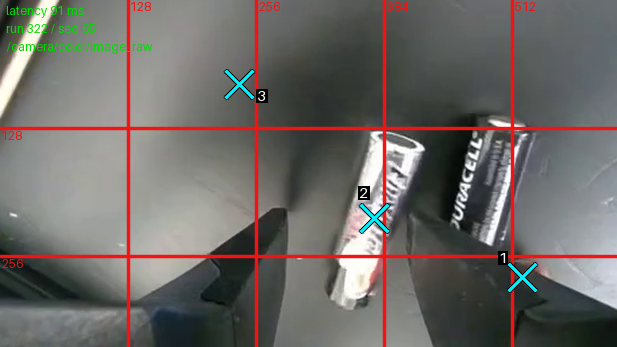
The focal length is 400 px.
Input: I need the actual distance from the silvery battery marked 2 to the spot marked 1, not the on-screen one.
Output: approximately 1.7 inches
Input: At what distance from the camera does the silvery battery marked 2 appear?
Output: approximately 4.2 inches
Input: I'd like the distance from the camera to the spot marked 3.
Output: approximately 4.3 inches
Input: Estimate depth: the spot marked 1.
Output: approximately 2.7 inches
